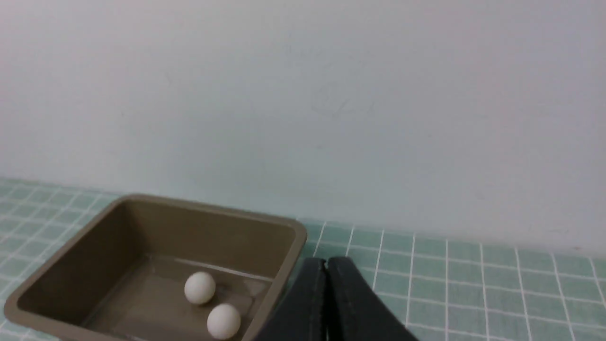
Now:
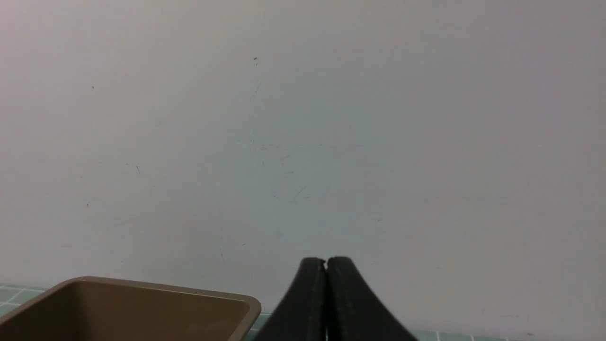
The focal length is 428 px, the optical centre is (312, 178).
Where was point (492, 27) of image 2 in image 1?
out of view
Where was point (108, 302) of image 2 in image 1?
[160, 220]
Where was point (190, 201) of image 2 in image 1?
[226, 116]
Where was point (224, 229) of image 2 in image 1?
[264, 143]
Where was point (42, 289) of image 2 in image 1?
[96, 191]
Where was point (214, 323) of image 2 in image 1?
[263, 242]
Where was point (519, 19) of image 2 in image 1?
out of view
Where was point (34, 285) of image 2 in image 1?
[88, 188]
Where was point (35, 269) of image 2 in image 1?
[85, 174]
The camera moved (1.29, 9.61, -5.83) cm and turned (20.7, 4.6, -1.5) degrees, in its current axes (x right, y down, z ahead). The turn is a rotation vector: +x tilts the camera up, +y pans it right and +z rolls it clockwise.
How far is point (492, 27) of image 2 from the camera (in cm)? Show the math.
In image 1: out of view, so can't triangulate
Depth ≈ 52.1 cm
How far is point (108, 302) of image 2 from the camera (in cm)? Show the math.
In image 1: (160, 220)
Lens distortion: small
Corrected for the turn = (160, 220) rotated by (-20.7, -4.6, 1.5) degrees = (97, 389)
Disparity in y = 389 − 302 = 87 px
Pixels from centre = 389 − 178 = 211 px
Depth = (focal length × move down − pixels from centre × move ahead) / disparity = (428 × 9.61 − 211 × (-5.83)) / 87 = (4113.08 − (-1230.13)) / 87 = 5343.21 / 87 = 61.4 cm
